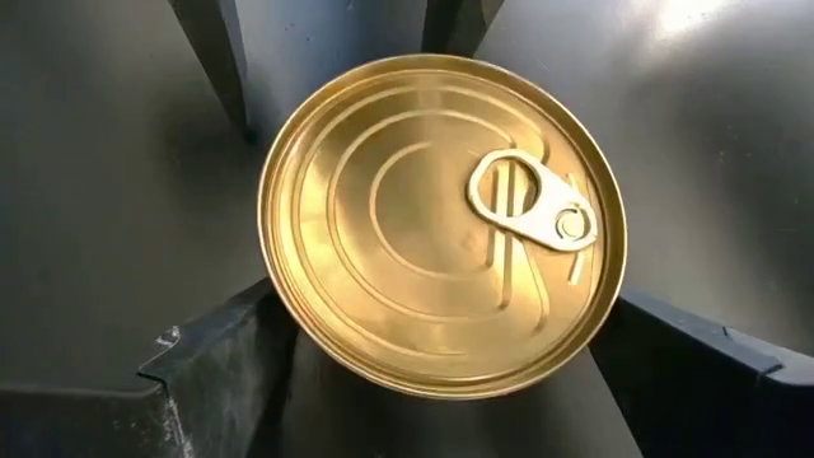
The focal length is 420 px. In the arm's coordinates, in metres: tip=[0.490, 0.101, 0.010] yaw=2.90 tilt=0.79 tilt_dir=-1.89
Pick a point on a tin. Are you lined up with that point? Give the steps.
Tin: pixel (441, 211)
Where the gripper would land if lowered vertically: (445, 298)
Gap right in the picture ≈ -0.005 m
Gap up in the picture ≈ 0.011 m
Picture right, in the arm's axes = (cos(yaw), sin(yaw)) = (cos(2.90), sin(2.90)) = (-0.971, 0.239)
Picture up, in the arm's axes = (-sin(yaw), cos(yaw)) = (-0.239, -0.971)
Move = gap right · picture right + gap up · picture up = -0.005 · (-0.971, 0.239) + 0.011 · (-0.239, -0.971) = (0.002, -0.012) m
Goal = tip + move = (0.490, 0.101) + (0.002, -0.012) = (0.492, 0.089) m
Length of the move = √(0.002² + (-0.012)²) = 0.012 m
Lined up (within 0.02 m)? 0.012 < 0.02, so yes
